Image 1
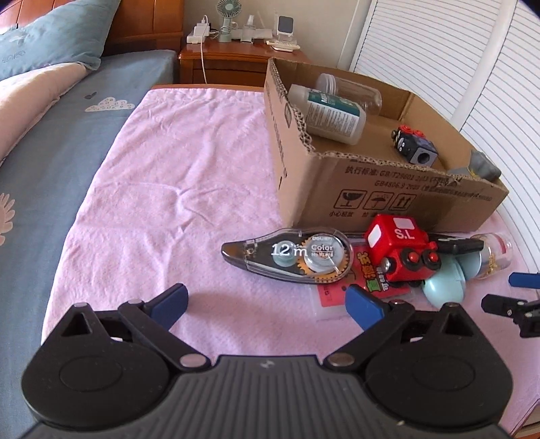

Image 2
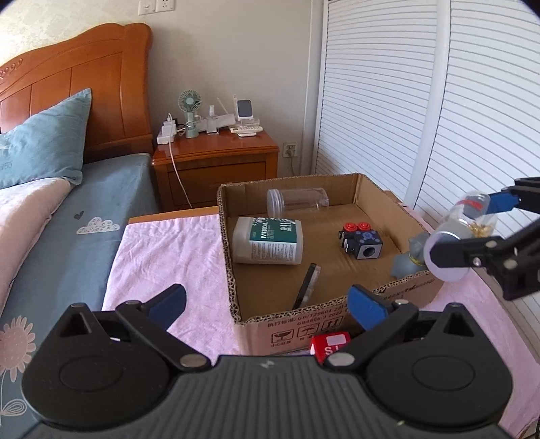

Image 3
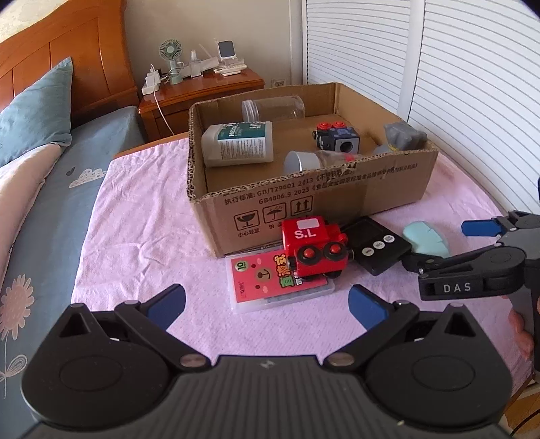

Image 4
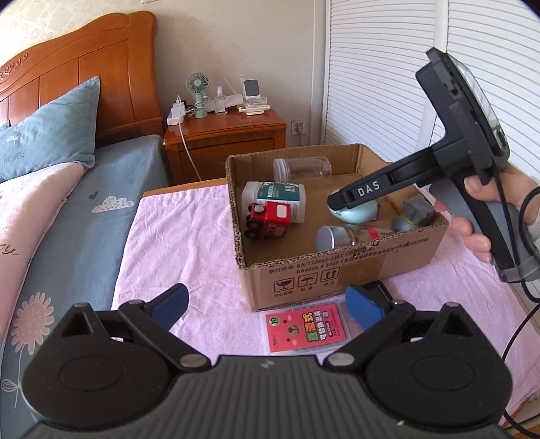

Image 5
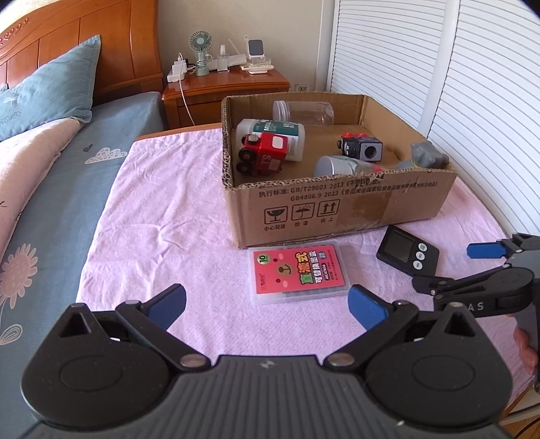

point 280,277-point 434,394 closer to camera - Point 434,394
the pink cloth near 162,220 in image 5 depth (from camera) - 27.0 centimetres
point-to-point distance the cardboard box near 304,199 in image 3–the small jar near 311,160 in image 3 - 3.4 centimetres
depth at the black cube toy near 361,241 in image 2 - 31.0 centimetres
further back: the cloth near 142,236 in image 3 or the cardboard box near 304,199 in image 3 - The cloth
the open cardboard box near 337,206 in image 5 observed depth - 22.0 centimetres
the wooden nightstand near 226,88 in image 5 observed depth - 79.4 centimetres
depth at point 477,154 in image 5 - 43.2 centimetres
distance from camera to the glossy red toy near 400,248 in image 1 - 15.7 centimetres
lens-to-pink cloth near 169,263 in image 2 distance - 33.6 centimetres
